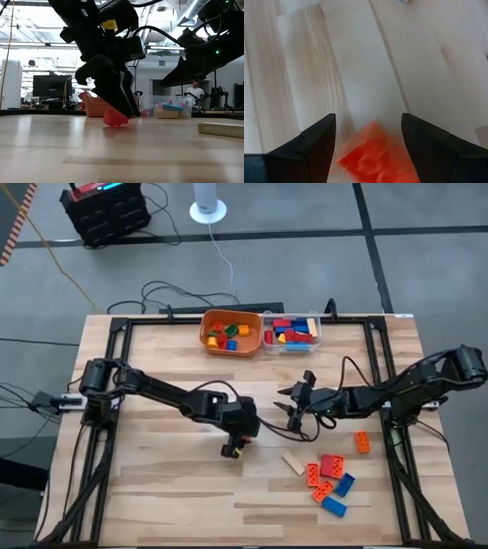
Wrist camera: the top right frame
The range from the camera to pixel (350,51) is fourteen centimetres.
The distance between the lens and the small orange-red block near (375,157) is twelve centimetres.
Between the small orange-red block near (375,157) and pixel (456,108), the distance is seven centimetres.
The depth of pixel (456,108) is thirteen centimetres.
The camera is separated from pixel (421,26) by fifteen centimetres.
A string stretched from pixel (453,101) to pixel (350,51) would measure nine centimetres.
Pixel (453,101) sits fourteen centimetres from the camera.
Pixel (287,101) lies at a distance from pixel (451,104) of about thirteen centimetres.
